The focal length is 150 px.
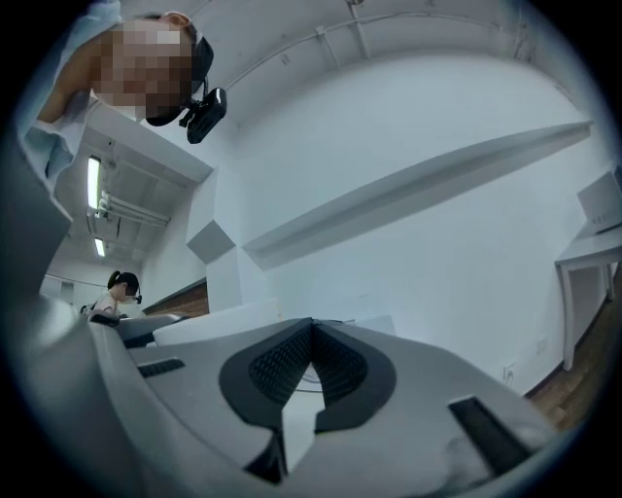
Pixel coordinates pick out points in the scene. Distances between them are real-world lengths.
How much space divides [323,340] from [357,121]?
3.305 ft

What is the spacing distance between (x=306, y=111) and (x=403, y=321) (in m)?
1.474

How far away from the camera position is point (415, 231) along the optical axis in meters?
0.595

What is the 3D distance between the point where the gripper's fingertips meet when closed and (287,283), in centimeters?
75.6

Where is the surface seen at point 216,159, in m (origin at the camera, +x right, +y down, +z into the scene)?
(-0.783, -0.720, 0.964)

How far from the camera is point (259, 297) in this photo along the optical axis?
81.6cm

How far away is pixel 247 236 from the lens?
828 millimetres

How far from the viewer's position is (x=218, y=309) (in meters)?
0.799

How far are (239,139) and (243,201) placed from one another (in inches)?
36.41

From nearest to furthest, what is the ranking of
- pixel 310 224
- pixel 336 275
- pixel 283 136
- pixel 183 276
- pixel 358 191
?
1. pixel 358 191
2. pixel 336 275
3. pixel 310 224
4. pixel 283 136
5. pixel 183 276

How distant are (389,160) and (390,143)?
0.114 metres

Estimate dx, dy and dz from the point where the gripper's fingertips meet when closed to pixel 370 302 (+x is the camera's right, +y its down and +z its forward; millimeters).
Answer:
(276, 199, 516)

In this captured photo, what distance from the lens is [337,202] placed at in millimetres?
668

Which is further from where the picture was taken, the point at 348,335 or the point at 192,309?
the point at 192,309

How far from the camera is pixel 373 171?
574mm

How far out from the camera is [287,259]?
2.838 ft

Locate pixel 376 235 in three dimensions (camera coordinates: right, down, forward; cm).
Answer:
(31.1, -5.4, 67.2)

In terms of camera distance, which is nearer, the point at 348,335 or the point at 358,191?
the point at 348,335

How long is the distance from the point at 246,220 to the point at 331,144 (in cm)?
67.2

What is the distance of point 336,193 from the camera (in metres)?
0.630

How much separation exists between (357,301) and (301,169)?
73.9 centimetres

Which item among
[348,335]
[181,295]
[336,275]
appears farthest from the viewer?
[181,295]

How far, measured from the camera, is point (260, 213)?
815mm

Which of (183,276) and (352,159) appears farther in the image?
(183,276)

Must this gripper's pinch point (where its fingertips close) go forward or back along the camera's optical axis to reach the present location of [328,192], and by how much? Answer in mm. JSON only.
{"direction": "forward", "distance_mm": 542}

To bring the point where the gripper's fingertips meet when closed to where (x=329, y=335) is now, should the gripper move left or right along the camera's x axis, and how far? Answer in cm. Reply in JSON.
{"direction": "right", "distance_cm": 1.8}

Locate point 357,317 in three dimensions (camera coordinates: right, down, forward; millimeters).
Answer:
(211, 331, 632)
